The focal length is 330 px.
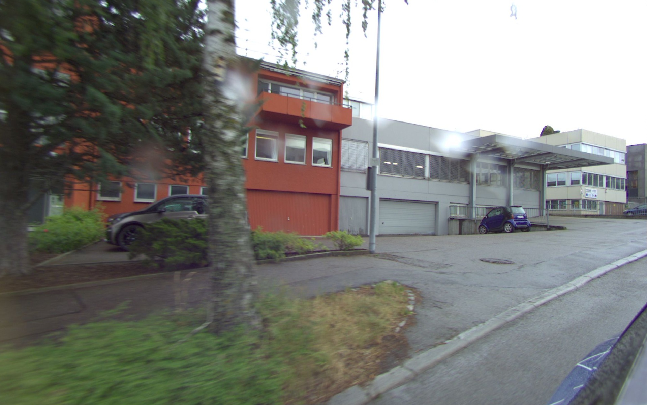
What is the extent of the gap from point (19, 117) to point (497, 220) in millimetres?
21051

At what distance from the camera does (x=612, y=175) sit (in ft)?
145

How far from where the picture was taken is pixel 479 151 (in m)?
26.3

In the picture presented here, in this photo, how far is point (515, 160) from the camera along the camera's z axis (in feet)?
93.2

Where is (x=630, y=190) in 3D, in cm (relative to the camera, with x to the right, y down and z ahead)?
(3985, -101, 4279)

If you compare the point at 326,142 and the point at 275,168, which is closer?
the point at 275,168

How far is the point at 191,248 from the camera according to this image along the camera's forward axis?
5843mm

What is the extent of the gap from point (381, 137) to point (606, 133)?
35426 mm

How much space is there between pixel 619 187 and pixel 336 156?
42087mm

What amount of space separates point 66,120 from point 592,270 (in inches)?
412

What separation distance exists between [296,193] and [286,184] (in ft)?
2.75

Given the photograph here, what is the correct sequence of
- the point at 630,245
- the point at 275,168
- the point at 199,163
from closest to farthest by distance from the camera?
the point at 199,163 < the point at 630,245 < the point at 275,168

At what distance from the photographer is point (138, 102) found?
5.00m

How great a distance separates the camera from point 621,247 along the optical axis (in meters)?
10.4

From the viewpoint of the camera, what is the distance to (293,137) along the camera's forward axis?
19.7 metres

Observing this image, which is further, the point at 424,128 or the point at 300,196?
the point at 424,128

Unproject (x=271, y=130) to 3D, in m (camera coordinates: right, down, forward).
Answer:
(-2.75, -3.75, 19.18)

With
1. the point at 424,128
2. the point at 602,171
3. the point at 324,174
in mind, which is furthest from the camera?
the point at 602,171

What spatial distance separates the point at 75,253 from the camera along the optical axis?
8.13m

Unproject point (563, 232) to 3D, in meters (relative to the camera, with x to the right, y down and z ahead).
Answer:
(11.04, 1.45, 15.13)

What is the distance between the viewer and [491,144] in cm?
2474

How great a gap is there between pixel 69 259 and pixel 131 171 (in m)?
3.28
